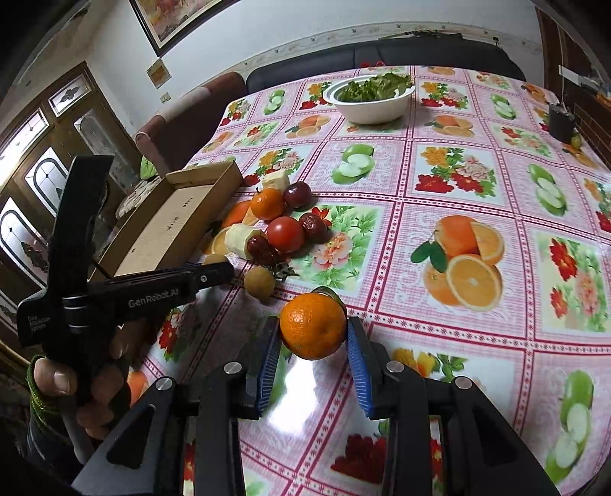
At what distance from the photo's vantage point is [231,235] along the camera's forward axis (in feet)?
0.708

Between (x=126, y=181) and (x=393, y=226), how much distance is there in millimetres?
3551

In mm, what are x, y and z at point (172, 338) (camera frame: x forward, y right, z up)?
(199, -141, -76)

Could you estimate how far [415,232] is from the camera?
18.6 cm

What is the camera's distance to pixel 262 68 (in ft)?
4.116

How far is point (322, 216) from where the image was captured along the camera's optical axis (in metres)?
0.233

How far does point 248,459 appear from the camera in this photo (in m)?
0.115

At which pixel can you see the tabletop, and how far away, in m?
[382,214], 0.210 m

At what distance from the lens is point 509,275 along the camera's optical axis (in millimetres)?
134

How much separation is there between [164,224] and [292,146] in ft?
0.809

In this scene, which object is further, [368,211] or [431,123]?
[431,123]

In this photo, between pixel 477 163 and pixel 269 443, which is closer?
pixel 269 443

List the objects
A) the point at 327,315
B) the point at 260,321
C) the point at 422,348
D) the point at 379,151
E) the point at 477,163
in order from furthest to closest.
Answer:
the point at 379,151 → the point at 477,163 → the point at 260,321 → the point at 422,348 → the point at 327,315

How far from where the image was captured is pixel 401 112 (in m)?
0.291

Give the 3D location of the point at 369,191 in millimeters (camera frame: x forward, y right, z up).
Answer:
(231, 60, 74)

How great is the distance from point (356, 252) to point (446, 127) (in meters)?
0.265

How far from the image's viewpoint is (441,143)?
0.801ft

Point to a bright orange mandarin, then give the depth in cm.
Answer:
(312, 326), 10.5 cm

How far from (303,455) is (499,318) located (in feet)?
0.521
